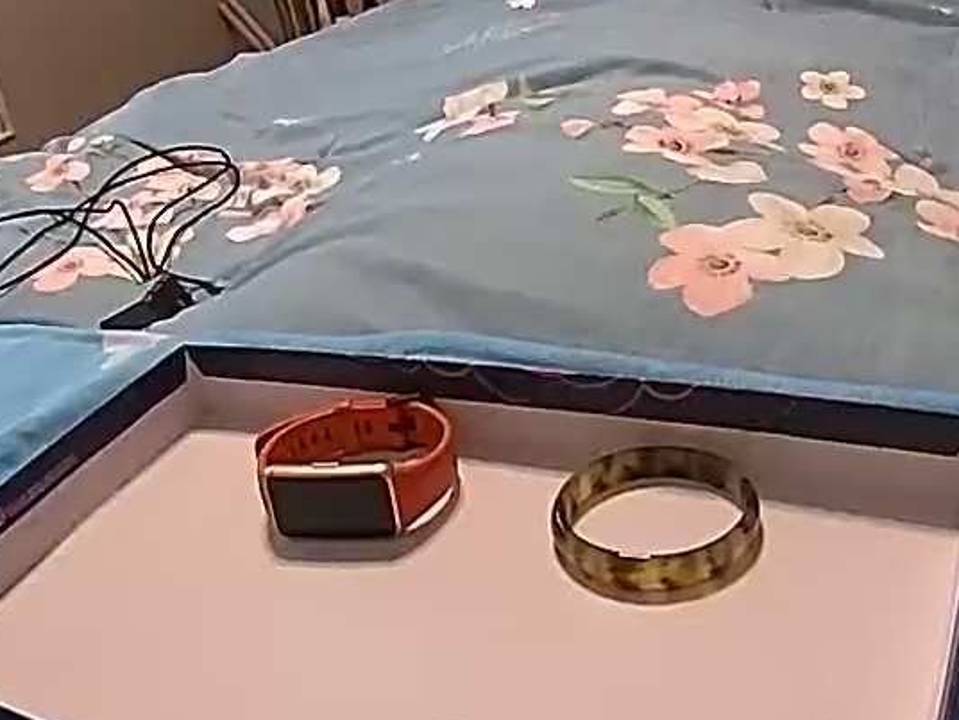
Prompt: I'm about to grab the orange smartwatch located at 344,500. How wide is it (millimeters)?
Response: around 62 millimeters

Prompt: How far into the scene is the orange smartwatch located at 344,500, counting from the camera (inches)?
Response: around 13.4 inches

